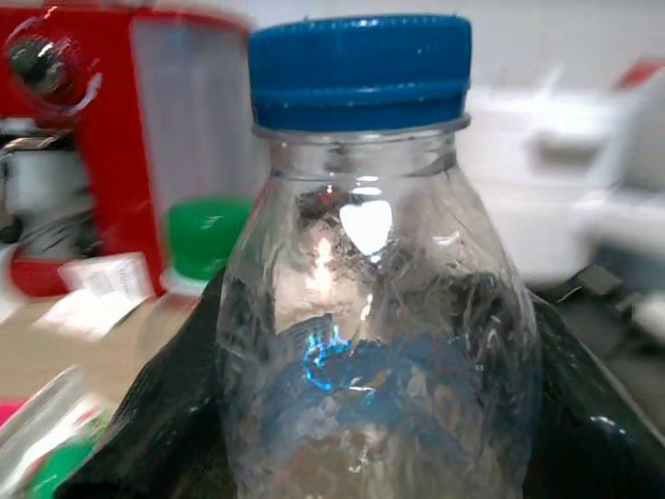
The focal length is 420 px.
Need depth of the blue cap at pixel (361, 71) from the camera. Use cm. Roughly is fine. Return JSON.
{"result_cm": 6}
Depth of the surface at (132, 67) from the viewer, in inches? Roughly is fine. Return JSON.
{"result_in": 14}
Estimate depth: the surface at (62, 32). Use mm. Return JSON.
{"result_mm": 338}
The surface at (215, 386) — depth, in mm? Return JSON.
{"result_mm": 61}
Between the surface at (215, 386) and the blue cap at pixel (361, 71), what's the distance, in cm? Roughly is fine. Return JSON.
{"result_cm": 5}
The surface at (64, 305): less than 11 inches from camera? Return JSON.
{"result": false}
